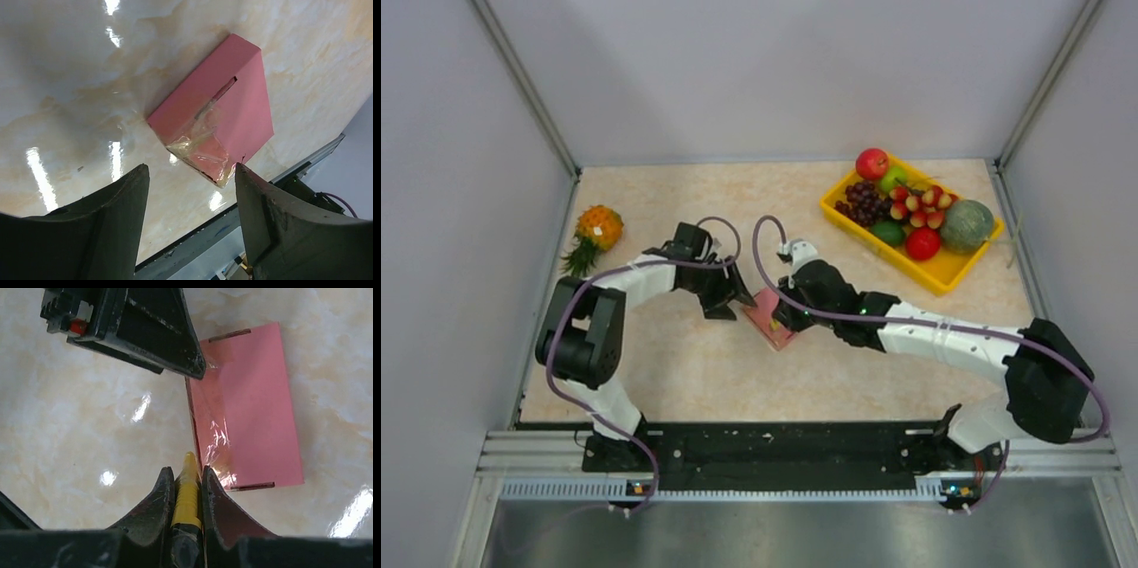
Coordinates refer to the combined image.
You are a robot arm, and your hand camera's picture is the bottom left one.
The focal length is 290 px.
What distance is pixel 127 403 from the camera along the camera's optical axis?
0.962 feet

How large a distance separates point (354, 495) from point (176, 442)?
0.523 feet

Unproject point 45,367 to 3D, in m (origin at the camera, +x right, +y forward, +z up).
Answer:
(-0.155, 0.327, 0.066)

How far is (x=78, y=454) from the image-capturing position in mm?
310

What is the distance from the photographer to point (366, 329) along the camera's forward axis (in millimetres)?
227

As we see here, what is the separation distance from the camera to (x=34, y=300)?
0.335 m

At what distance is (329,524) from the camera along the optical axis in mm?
230

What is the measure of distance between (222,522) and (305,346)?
0.207m

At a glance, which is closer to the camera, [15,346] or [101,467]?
[101,467]

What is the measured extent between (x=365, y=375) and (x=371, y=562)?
0.780ft

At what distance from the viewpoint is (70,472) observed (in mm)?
312

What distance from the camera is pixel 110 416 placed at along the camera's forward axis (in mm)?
299

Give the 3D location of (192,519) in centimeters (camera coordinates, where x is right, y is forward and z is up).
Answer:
(0.2, 9.4, -3.0)

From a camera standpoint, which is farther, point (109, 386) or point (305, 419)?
point (109, 386)

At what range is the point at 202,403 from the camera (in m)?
0.240

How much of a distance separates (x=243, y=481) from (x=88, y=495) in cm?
16.8

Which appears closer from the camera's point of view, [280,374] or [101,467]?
[280,374]
